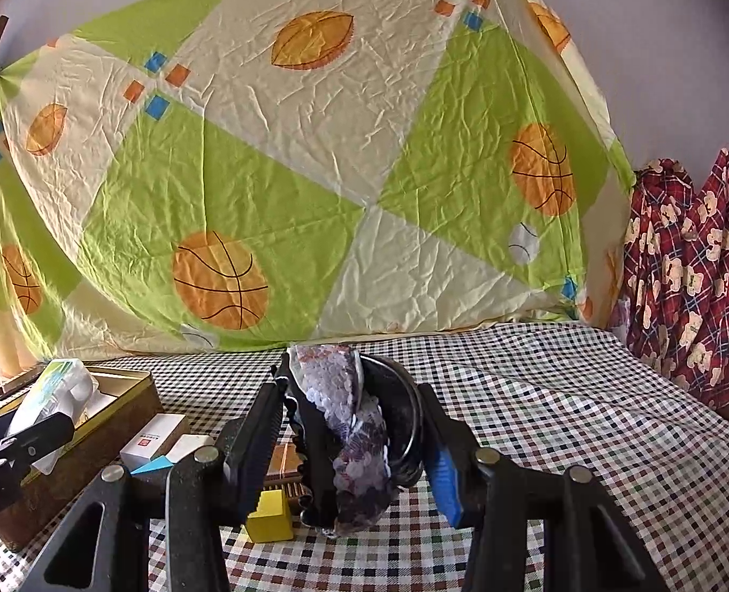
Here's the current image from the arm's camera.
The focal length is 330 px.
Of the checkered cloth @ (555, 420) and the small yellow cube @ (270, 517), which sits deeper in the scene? the checkered cloth
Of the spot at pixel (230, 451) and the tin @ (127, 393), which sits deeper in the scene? the tin @ (127, 393)
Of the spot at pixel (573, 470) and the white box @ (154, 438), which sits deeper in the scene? the white box @ (154, 438)
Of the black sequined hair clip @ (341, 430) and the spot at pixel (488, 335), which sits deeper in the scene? the spot at pixel (488, 335)
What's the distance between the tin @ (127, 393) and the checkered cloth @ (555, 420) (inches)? 17.4 in
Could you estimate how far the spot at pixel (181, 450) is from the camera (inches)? 9.2 in
